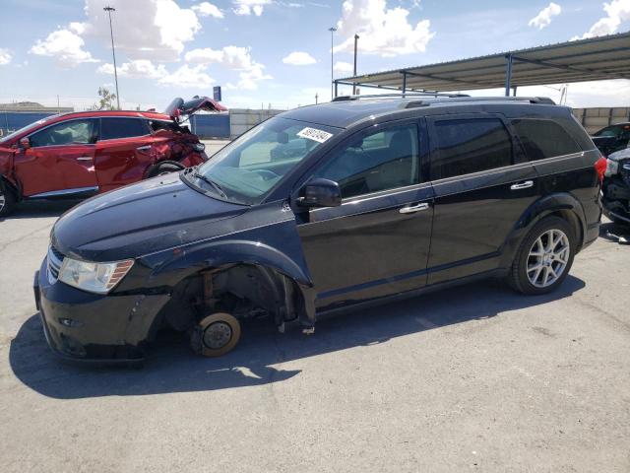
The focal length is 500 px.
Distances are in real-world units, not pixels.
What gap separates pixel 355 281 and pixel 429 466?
1452mm

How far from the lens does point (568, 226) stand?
4.57m

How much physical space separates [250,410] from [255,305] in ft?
2.69

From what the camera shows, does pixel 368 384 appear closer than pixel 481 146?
Yes

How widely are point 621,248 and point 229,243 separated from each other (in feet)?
17.4

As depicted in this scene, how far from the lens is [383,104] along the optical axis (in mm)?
4020

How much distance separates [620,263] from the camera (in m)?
5.58

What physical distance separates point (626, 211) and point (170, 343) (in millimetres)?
5707

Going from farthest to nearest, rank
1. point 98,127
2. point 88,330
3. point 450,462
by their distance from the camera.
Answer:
1. point 98,127
2. point 88,330
3. point 450,462

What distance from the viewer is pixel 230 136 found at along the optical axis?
3791cm

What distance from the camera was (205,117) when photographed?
3884 centimetres

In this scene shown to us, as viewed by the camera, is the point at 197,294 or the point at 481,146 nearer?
the point at 197,294

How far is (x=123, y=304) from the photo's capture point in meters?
2.96

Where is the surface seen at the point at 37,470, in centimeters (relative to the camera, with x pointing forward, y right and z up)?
(237, -132, -111)

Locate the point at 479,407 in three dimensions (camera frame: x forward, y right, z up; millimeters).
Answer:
(2912, 964, -999)

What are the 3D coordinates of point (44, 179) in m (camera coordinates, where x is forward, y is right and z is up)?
(7.99, -4.34, 0.91)

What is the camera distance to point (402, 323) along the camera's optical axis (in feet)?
13.2

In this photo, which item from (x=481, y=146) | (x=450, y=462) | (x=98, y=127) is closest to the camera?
(x=450, y=462)

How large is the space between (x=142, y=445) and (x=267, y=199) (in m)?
1.64

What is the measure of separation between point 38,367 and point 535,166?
163 inches

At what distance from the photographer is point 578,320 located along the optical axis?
410cm

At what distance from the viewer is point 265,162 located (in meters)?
3.93
